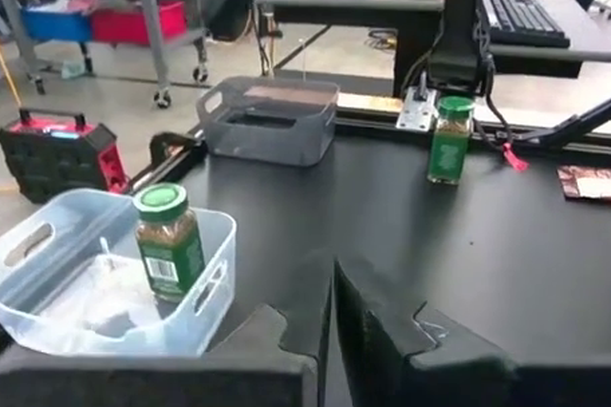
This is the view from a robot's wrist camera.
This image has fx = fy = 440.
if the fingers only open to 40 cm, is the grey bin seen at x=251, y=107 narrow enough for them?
Yes
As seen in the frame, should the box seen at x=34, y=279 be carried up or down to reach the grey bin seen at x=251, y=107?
up
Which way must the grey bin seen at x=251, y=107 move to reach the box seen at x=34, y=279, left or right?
left
